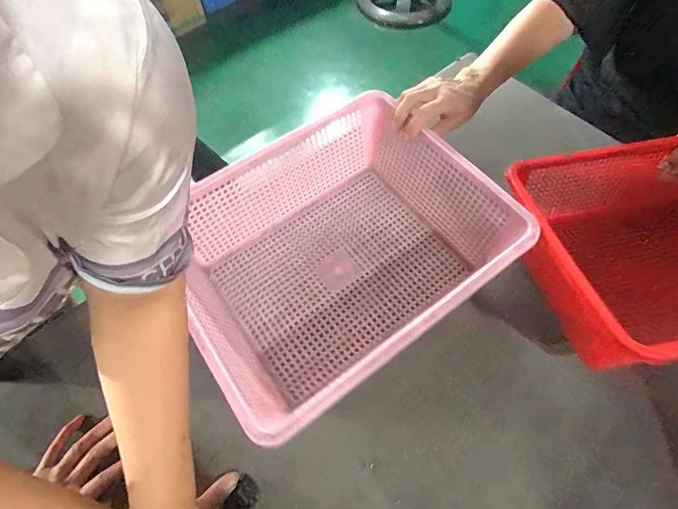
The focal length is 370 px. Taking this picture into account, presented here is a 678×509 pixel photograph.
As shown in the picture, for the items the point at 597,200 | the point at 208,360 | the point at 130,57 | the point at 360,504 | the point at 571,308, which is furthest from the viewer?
the point at 597,200

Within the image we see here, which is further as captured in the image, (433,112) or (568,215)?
(568,215)

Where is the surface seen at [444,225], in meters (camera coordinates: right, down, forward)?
(0.156, -0.043, 0.541)

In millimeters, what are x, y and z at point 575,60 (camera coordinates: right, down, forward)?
(475, -390, 735)

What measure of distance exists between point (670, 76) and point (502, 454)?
2.788 ft

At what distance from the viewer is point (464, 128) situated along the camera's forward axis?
84.5cm

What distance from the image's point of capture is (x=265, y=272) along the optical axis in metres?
0.539

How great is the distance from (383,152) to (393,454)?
0.427 metres

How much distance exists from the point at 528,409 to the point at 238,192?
46.2 centimetres

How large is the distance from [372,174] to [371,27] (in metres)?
1.679

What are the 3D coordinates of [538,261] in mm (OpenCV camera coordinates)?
(256, 10, 469)

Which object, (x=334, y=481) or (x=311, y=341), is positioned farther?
(x=311, y=341)

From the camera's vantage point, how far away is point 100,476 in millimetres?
411

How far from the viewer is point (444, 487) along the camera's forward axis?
1.344ft

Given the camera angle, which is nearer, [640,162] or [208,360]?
[208,360]

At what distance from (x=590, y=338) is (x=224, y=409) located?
0.455m

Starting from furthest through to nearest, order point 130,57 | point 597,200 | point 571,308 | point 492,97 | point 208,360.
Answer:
1. point 492,97
2. point 597,200
3. point 571,308
4. point 208,360
5. point 130,57

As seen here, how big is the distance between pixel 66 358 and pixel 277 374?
0.280 metres

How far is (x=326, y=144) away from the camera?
21.07 inches

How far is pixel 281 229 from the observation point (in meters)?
0.571

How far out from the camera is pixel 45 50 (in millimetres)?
141

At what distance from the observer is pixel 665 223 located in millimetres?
524

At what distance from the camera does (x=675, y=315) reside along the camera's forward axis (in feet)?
1.670
